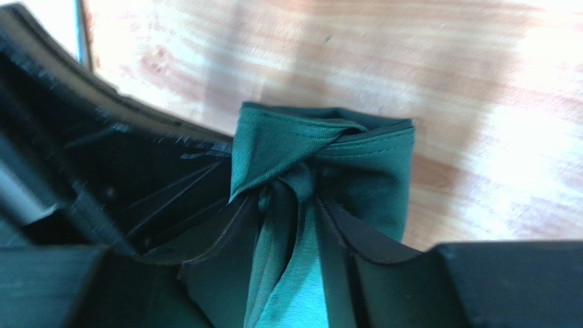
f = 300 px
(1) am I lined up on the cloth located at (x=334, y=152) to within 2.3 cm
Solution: no
